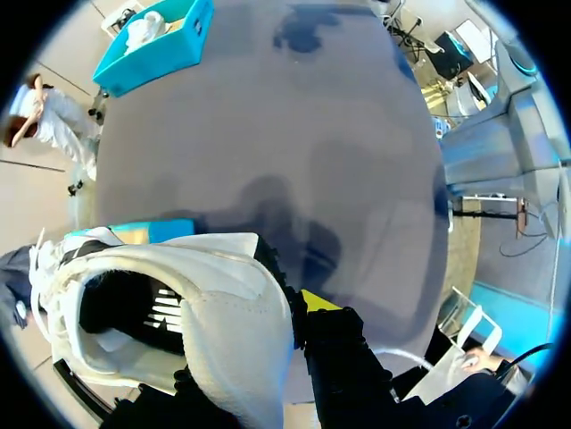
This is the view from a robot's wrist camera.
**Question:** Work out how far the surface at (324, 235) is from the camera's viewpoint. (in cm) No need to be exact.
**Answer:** The z-distance from the camera to the surface at (324, 235) is 36 cm.

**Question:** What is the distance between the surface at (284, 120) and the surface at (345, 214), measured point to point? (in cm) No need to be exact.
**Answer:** The straight-line distance between the surface at (284, 120) and the surface at (345, 214) is 23 cm.

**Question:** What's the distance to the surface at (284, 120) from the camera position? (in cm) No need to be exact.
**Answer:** From the look of it, the surface at (284, 120) is 35 cm from the camera.

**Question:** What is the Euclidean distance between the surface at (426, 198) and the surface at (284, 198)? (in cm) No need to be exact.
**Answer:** The 3D distance between the surface at (426, 198) and the surface at (284, 198) comes to 36 cm.

